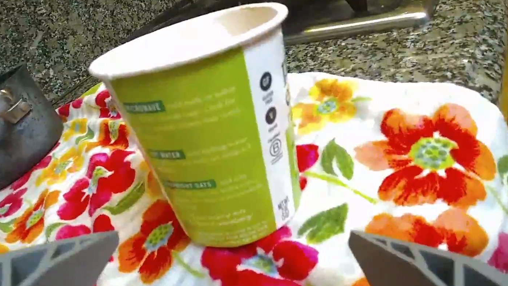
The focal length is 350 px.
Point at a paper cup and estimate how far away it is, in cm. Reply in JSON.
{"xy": [198, 87], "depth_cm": 12.1}
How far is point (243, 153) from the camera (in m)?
0.139
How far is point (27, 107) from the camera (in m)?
0.386
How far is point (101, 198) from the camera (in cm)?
26.8
